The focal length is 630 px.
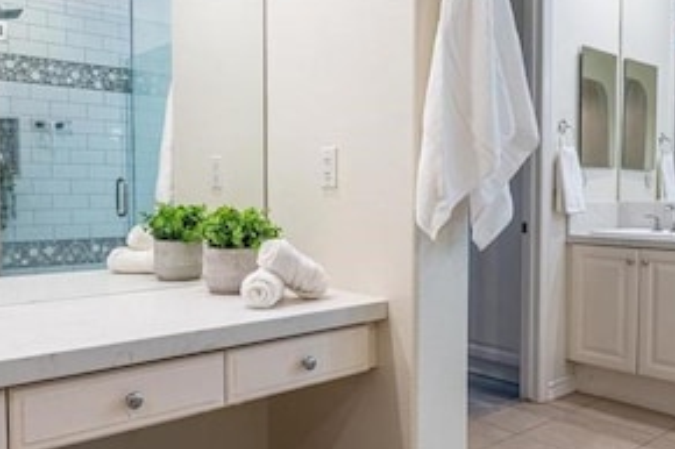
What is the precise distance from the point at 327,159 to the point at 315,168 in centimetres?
6

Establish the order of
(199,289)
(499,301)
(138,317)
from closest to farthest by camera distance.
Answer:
(138,317) < (199,289) < (499,301)

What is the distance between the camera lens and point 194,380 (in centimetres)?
136

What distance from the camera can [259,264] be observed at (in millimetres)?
1651

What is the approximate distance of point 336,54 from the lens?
1.79m

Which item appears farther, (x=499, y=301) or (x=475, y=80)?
(x=499, y=301)

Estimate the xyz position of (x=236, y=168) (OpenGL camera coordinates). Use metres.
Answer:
(-0.33, 0.19, -2.14)

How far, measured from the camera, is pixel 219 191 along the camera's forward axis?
2166 millimetres

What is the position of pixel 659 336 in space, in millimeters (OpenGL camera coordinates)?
(1579, -545, -2975)

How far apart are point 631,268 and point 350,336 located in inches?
81.3

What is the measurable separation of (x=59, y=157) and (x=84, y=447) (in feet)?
2.64

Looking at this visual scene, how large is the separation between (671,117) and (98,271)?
3113mm

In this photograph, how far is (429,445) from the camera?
163 cm

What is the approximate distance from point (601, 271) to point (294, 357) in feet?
7.37

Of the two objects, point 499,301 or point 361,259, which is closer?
point 361,259

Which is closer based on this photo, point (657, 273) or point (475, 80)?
point (475, 80)

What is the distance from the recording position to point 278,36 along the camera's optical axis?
79.0 inches

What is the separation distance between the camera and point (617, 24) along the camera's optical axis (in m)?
3.50

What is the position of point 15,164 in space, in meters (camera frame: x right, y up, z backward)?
(-0.86, 0.16, -1.80)

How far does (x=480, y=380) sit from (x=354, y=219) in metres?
2.31

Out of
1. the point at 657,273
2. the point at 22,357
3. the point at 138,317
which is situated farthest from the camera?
the point at 657,273

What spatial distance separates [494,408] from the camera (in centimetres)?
322

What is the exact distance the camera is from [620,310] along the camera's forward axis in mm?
3124
